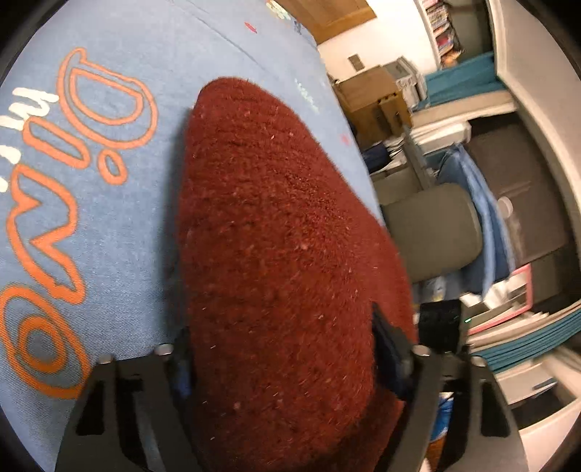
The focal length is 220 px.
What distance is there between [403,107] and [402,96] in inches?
4.08

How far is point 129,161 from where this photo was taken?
10.8 cm

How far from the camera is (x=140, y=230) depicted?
0.360 ft

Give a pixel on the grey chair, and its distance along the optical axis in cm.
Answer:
(431, 232), 90.0 cm

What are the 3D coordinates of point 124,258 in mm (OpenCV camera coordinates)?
(-93, 8, 98)

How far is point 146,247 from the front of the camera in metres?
0.111

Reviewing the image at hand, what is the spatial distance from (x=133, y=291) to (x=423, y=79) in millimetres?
2012

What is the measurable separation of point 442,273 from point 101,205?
112.1 centimetres

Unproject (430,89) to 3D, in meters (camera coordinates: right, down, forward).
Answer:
(1.227, -1.363, 1.323)

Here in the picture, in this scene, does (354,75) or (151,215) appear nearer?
(151,215)

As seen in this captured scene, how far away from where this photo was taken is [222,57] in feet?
0.705

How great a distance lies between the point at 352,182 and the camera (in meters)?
0.492

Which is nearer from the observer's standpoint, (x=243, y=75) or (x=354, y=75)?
(x=243, y=75)

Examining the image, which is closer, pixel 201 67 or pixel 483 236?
pixel 201 67

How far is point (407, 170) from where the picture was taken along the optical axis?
154.3cm

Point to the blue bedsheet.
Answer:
(90, 217)

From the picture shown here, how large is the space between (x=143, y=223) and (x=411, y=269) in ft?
3.578

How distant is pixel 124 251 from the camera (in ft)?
0.323

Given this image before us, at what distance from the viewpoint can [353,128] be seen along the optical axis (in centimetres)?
155.8
